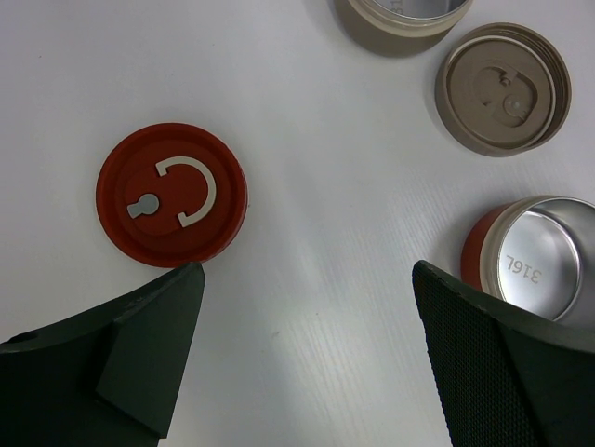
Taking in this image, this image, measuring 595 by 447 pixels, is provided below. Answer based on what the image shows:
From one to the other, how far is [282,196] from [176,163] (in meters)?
0.09

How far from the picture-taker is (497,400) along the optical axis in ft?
0.27

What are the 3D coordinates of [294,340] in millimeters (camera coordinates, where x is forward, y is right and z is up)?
(294, -6, -94)

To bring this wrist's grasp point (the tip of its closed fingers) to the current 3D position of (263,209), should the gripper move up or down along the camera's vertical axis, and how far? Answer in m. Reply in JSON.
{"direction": "up", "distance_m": 0.032}

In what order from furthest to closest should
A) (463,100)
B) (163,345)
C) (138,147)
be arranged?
(463,100), (138,147), (163,345)

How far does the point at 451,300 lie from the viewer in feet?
0.36

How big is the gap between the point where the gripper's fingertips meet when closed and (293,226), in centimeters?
15.4

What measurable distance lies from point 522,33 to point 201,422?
0.43m

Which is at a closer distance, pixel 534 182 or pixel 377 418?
pixel 377 418

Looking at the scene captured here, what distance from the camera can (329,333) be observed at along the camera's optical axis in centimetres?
29.6

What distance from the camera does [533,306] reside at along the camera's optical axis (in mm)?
305

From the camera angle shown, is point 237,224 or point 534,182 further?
point 534,182

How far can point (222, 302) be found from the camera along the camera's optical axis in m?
0.29

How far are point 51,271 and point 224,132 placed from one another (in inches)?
6.94

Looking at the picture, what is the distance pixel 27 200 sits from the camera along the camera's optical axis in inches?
11.31

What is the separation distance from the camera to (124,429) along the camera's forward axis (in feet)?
0.29

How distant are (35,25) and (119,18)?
6.7 cm

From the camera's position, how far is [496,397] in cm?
8.3

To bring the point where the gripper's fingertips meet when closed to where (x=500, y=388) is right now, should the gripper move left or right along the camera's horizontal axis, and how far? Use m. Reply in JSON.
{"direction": "right", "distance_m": 0.044}

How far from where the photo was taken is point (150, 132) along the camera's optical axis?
0.28 meters

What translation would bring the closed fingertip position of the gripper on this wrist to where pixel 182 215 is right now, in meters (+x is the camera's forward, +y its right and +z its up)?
(0.131, -0.093, 0.026)

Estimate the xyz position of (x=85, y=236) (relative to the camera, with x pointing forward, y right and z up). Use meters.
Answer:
(0.288, -0.174, -0.010)

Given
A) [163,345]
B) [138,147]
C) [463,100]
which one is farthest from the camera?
[463,100]

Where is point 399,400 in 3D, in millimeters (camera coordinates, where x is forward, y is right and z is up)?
(296, 80, -145)

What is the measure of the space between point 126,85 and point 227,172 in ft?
0.38

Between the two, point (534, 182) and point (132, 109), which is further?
point (534, 182)

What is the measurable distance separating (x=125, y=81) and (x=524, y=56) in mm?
352
